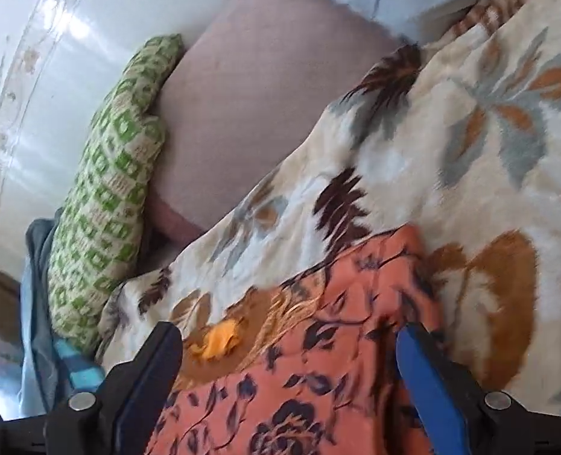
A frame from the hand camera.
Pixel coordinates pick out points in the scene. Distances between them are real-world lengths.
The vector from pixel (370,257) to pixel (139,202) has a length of 44.6 cm.
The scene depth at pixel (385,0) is 27.7 cm.
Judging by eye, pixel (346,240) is 31.8 cm from the camera.
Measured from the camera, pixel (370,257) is 25.1 cm away.
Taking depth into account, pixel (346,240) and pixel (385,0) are 22.1 cm apart.
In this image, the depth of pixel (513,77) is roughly 24.0 cm.
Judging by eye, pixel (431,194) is 25.5 cm from the camera.
